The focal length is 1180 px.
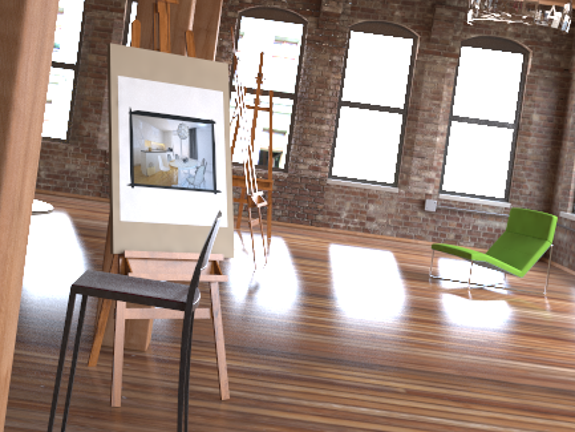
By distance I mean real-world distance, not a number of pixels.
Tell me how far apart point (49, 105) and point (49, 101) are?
5cm

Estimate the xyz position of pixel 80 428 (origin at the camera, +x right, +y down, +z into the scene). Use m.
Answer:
(-0.82, 0.84, 4.70)

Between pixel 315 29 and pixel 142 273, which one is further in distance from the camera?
pixel 315 29

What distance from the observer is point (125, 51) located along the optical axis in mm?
5314

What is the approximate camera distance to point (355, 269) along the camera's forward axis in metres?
11.6

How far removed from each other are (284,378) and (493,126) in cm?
1015

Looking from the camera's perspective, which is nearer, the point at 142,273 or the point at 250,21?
the point at 142,273

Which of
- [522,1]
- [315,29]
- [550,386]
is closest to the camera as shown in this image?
[550,386]

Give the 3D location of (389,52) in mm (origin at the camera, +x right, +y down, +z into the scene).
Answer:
(1361, -2179, 15634)

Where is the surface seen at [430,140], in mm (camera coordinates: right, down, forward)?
(1889, -1003, 15565)

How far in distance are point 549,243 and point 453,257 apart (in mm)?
2855

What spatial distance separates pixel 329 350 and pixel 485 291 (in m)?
4.42

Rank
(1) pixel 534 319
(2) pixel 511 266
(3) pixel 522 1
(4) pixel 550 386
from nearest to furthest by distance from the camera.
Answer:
(4) pixel 550 386, (3) pixel 522 1, (1) pixel 534 319, (2) pixel 511 266

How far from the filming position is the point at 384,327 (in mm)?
8289

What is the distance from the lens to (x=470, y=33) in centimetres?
1543

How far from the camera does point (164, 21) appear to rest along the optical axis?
18.1 feet

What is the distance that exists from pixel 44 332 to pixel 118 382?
146 centimetres

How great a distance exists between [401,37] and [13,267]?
45.7ft

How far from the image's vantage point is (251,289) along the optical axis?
30.4 ft

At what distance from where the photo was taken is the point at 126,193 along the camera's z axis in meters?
5.23

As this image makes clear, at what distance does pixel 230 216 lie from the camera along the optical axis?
563cm

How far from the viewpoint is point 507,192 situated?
51.9ft

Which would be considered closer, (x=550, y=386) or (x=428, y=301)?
(x=550, y=386)
